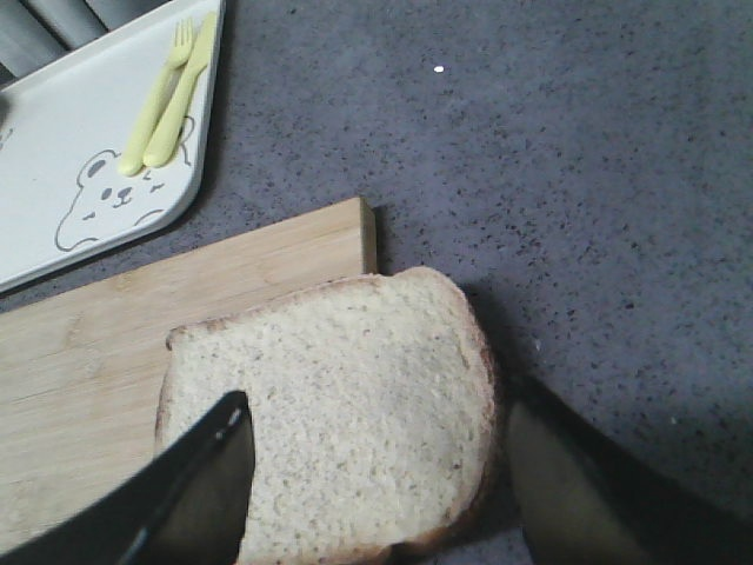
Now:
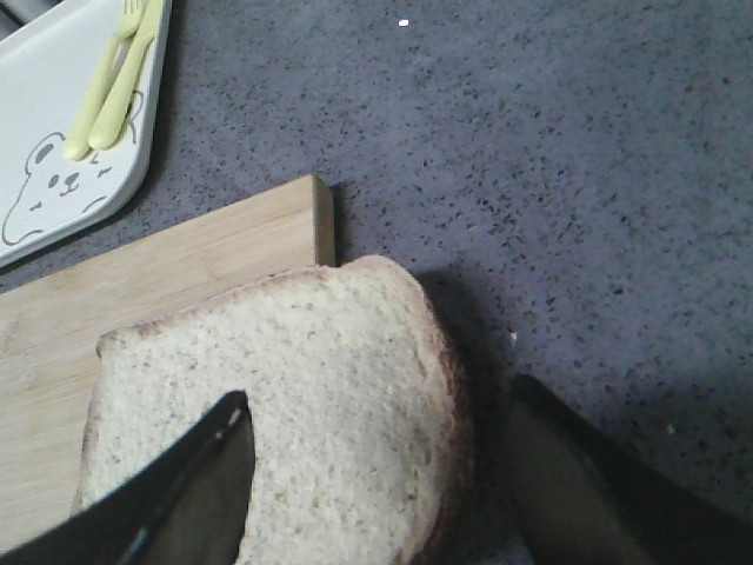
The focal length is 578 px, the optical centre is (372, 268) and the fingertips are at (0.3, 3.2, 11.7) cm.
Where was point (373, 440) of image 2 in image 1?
[423, 420]
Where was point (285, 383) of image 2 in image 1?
[343, 372]
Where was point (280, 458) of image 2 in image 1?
[341, 434]
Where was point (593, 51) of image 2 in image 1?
[609, 102]
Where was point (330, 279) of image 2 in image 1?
[382, 286]
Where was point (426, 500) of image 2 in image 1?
[470, 468]
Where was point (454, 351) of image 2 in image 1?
[492, 349]
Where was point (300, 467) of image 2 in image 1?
[359, 442]
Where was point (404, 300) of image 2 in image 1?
[448, 305]
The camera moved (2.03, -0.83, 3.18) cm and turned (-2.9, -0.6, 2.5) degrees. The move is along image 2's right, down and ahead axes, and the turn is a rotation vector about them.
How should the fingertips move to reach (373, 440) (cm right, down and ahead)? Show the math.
Same point in image 1: (423, 420)
Lens distortion: small
Corrected for the turn = (423, 420) rotated by (2.9, 0.6, -2.5) degrees = (434, 387)
Shift in x = 434 − 373 = 61 px
Pixels from centre = 434 − 372 = 62 px
Depth = (focal length × move right − pixels from centre × move ahead) ÷ shift = (578 × 2.03 − 62 × 3.18) ÷ 61 = (1173.34 − 197.16) ÷ 61 = 976.18 ÷ 61 = 16.0 cm
Right of the camera = (x − centre x) × depth ÷ focal length = (373 − 372) × 16.0 ÷ 578 = 0.0 cm
Down from the camera = (y − centre y) × depth ÷ focal length = (440 − 268) × 16.0 ÷ 578 = 4.8 cm
Offset = (right, down, depth) − fingertips = (0.0, 4.8, 16.0) − (0.3, 3.2, 11.7) = (-0.3, 1.6, 4.3) cm
Between the fingers? no
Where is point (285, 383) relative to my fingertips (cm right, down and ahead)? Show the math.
Same point in image 1: (343, 372)
Lens distortion: small
Corrected for the turn = (343, 372) rotated by (2.9, 0.6, -2.5) degrees = (353, 343)
Shift in x = 353 − 285 = 68 px
Pixels from centre = 353 − 372 = -19 px
Depth = (focal length × move right − pixels from centre × move ahead) ÷ shift = (578 × 2.03 − (-19) × 3.18) ÷ 68 = (1173.34 − (-60.42)) ÷ 68 = 1233.76 ÷ 68 = 18.1 cm
Right of the camera = (x − centre x) × depth ÷ focal length = (285 − 372) × 18.1 ÷ 578 = -2.7 cm
Down from the camera = (y − centre y) × depth ÷ focal length = (383 − 268) × 18.1 ÷ 578 = 3.6 cm
Offset = (right, down, depth) − fingertips = (-2.7, 3.6, 18.1) − (0.3, 3.2, 11.7) = (-3.0, 0.4, 6.4) cm
Between the fingers? no
